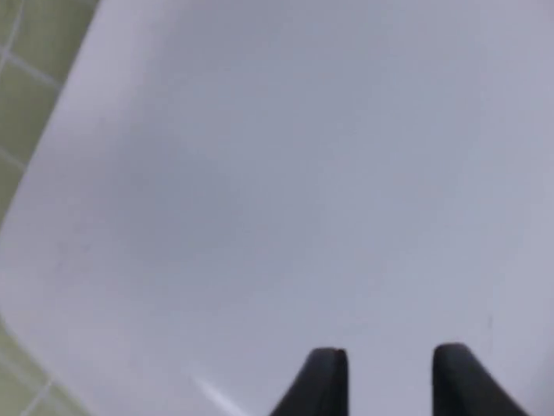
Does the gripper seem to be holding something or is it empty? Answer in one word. Empty
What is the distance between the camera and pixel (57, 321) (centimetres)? 33.0 cm
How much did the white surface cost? Can't tell from the photo.
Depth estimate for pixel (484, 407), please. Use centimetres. 8.9 cm
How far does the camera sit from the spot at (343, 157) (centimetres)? 27.1 cm
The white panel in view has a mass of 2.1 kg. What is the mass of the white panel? The white panel has a mass of 2.1 kg.
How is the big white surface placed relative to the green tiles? The white surface is above the green tiled floor, covering part of it from view.
